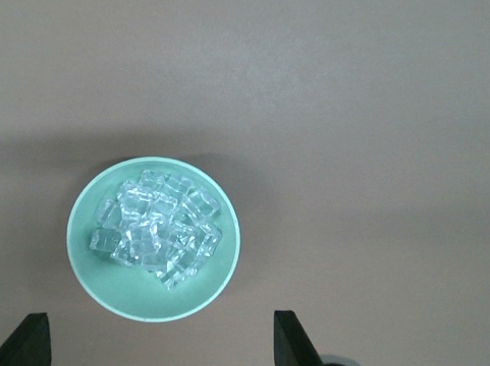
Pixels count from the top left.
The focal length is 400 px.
How far to the side of the end effector does the green bowl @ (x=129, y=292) lie, in meters? Roughly is fine. Number only. Count right as positive.
-0.04

